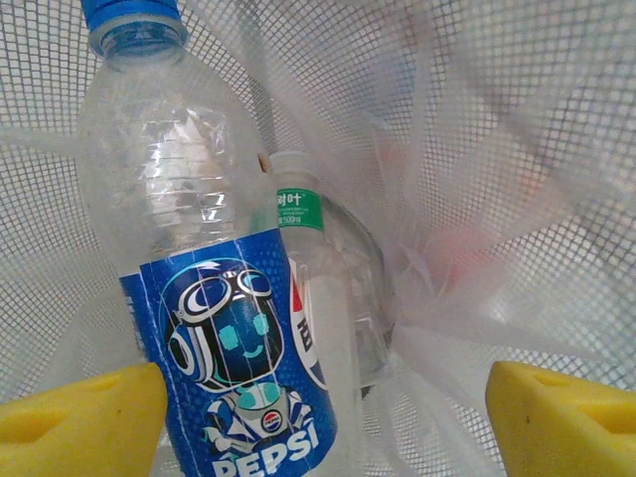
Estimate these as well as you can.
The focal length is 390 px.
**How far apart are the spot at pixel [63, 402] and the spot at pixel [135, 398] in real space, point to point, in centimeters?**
1.3 cm

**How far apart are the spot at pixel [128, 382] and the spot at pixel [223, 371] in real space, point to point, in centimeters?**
2.4 cm

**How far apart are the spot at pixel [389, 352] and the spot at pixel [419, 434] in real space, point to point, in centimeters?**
7.3 cm

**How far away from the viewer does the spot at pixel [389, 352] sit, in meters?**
0.337 m

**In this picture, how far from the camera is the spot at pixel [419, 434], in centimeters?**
32.9 cm

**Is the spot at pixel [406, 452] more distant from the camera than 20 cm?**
yes

